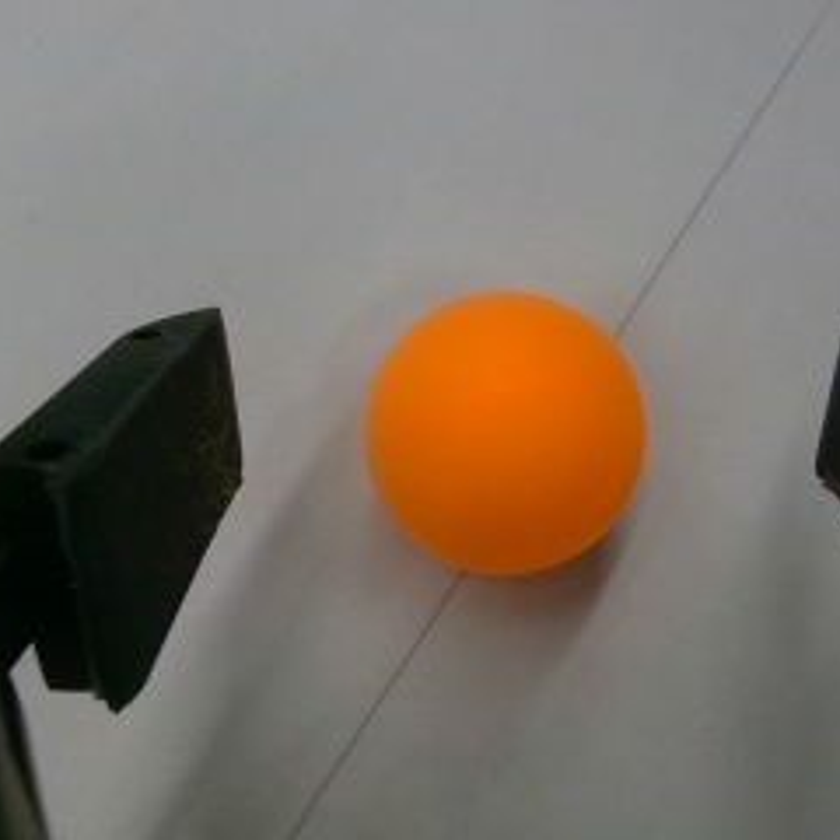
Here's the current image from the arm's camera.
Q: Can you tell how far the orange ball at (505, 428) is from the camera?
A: It's about 0.093 m away.
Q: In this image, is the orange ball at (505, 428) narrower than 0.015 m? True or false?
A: False.
